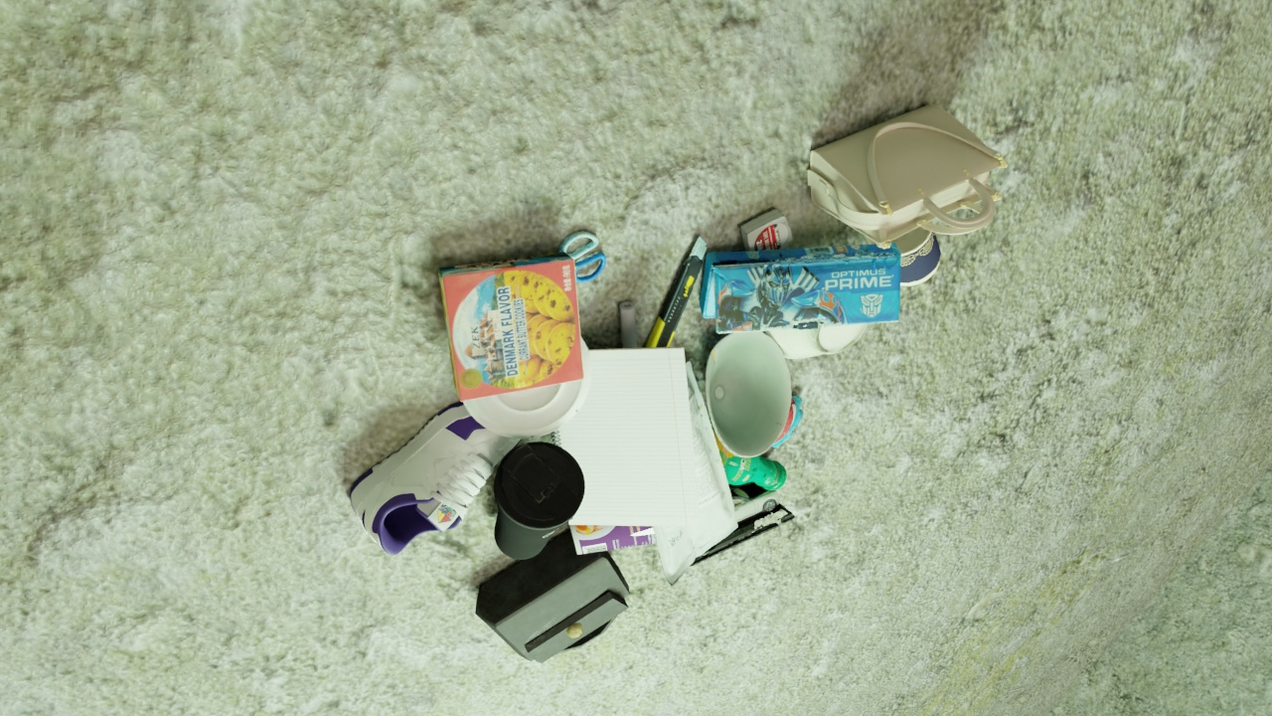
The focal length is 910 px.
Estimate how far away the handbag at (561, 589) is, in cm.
135.0
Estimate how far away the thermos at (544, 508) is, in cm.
114.2
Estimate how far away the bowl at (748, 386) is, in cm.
123.5
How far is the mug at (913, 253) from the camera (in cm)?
120.9
